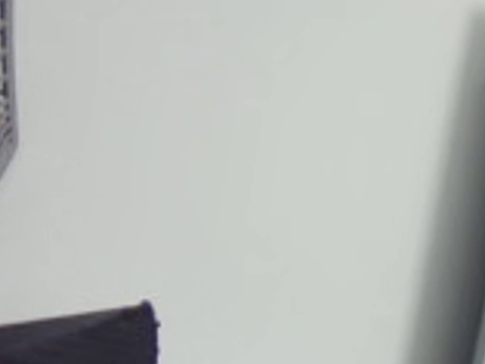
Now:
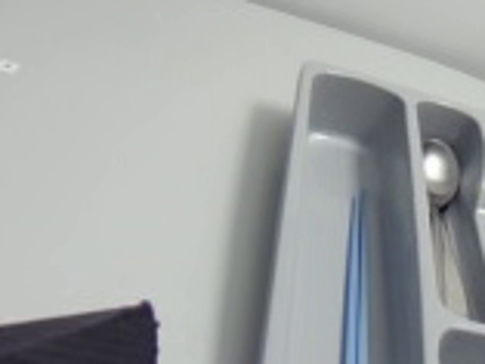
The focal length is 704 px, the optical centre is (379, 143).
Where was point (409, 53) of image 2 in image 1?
out of view
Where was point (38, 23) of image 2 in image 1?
out of view
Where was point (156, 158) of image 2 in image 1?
[363, 70]
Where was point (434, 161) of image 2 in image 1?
out of view
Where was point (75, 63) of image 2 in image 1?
out of view
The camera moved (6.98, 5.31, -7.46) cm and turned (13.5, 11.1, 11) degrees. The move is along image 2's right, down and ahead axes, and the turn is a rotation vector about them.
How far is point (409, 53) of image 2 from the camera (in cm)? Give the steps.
Match in image 1: out of view, so can't triangulate
Depth by eye: about 80.3 cm
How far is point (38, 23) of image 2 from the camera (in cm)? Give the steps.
Match in image 1: out of view, so can't triangulate
Depth by eye: about 57.1 cm
